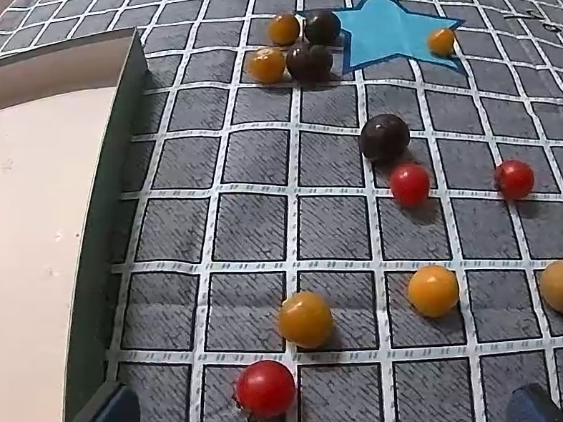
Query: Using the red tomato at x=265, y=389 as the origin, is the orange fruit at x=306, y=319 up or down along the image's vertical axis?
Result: up
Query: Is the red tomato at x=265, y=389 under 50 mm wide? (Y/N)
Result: Y
